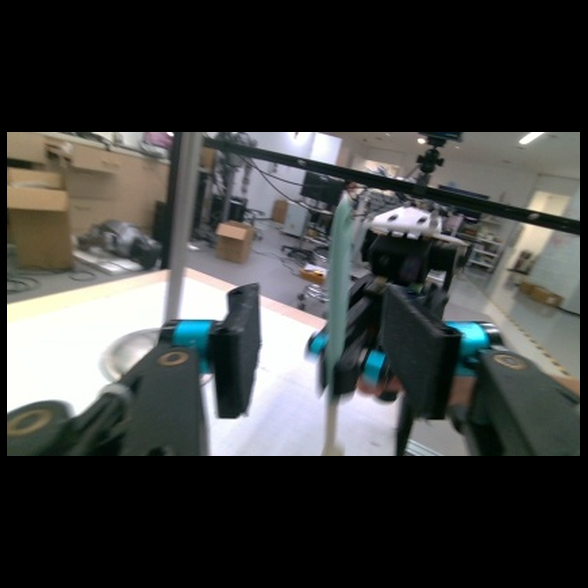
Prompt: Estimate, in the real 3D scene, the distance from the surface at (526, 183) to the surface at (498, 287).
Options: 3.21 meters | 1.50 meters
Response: 1.50 meters

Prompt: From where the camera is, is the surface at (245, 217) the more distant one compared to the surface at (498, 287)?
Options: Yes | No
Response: No

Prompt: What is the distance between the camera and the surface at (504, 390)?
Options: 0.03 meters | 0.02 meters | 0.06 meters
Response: 0.06 meters

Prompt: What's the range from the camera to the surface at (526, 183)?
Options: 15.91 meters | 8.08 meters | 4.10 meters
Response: 4.10 meters

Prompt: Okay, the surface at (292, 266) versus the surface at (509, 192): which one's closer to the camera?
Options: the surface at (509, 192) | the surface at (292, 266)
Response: the surface at (292, 266)

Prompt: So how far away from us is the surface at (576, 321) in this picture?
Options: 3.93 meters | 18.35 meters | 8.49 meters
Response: 3.93 meters

